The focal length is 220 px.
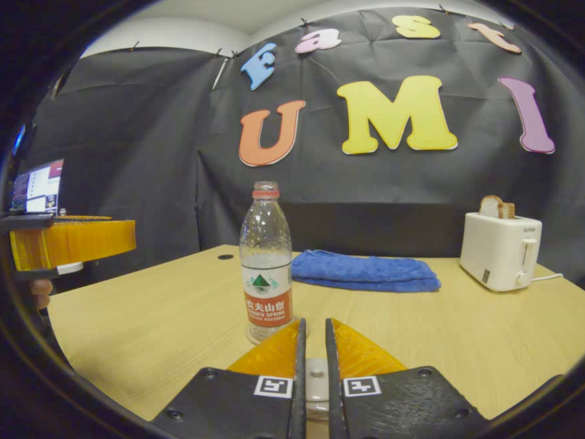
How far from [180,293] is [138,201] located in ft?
2.252

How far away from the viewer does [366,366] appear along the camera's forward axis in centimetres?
6.3

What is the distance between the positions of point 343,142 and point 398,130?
184 millimetres

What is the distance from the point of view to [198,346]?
22.3 centimetres

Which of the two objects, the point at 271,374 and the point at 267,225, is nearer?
the point at 271,374

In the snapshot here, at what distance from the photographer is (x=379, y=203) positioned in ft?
1.900

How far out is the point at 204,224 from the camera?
3.153 feet

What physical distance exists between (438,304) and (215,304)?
41.2 centimetres

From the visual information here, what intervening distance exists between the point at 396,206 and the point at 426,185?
112mm

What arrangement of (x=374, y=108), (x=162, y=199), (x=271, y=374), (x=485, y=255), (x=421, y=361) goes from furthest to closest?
(x=162, y=199), (x=374, y=108), (x=485, y=255), (x=421, y=361), (x=271, y=374)

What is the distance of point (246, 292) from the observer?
0.817 feet

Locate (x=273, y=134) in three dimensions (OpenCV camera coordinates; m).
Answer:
(-0.082, -0.377, 0.780)

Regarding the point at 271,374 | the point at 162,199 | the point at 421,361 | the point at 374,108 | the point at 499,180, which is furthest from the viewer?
the point at 162,199

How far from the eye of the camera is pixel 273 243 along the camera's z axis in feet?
0.784

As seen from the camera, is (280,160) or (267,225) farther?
(280,160)

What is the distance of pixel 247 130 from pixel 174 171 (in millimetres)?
432

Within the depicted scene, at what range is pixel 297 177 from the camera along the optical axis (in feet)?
2.351

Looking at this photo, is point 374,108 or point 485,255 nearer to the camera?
point 485,255

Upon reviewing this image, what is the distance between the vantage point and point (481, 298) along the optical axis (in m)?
0.254

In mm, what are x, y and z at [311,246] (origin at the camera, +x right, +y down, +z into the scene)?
(65, 104, 712)

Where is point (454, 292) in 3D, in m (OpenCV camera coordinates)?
(0.320, 0.166, 0.313)

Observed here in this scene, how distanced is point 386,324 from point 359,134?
59.7 cm

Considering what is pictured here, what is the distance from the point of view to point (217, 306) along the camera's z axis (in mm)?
349
